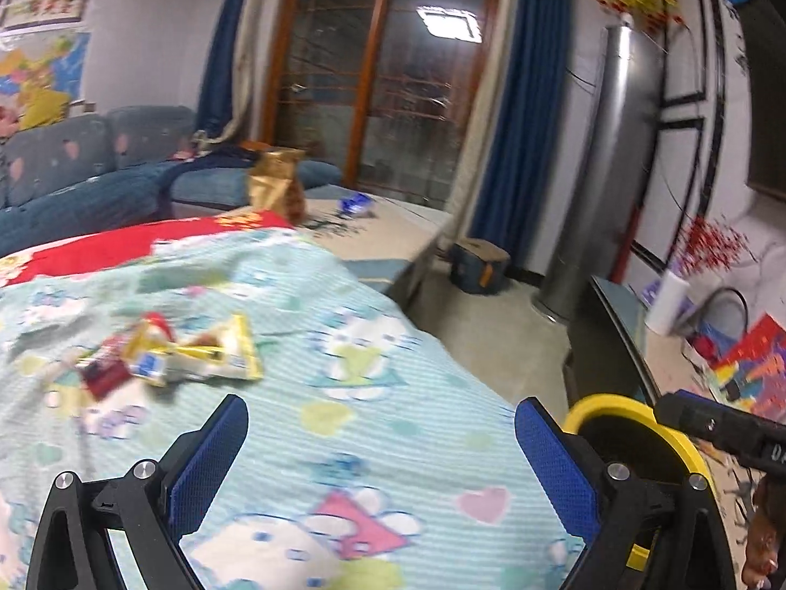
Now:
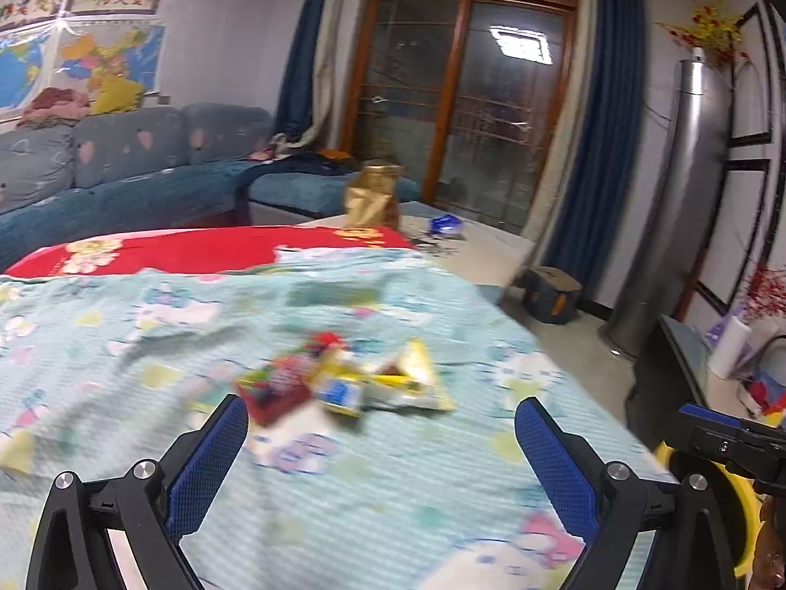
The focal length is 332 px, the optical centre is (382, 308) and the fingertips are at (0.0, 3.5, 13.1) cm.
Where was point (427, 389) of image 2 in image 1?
[231, 359]
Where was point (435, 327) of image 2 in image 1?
[270, 299]
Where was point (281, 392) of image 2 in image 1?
[103, 367]
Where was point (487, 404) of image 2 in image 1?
[309, 373]
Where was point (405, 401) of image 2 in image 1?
[211, 371]
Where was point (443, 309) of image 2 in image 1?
[288, 282]
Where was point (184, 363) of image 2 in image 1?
[52, 352]
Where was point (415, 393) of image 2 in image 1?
[218, 363]
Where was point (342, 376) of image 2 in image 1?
[151, 350]
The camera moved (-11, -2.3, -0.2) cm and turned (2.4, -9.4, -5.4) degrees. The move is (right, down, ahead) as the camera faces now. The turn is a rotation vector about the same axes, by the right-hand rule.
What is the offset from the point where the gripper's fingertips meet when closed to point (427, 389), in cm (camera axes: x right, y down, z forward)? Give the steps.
Same point in image 1: (231, 359)
Lens distortion: too large to triangulate
Estimated depth ≈ 24.1 cm
Right of the camera ≈ 3.4 cm
Down from the camera ≈ 6.1 cm
Offset = (right, down, depth) - fingertips = (3.4, 6.1, 24.1) - (0.0, 3.5, 13.1) = (3.4, 2.6, 11.0) cm
Would the fingertips close on that exact spot? no
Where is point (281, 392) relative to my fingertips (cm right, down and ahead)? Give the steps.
Same point in image 1: (103, 367)
Lens distortion: too large to triangulate
Estimated depth ≈ 21.3 cm
Right of the camera ≈ -6.9 cm
Down from the camera ≈ 5.7 cm
Offset = (right, down, depth) - fingertips = (-6.9, 5.7, 21.3) - (0.0, 3.5, 13.1) = (-6.9, 2.2, 8.2) cm
Would the fingertips close on that exact spot? no
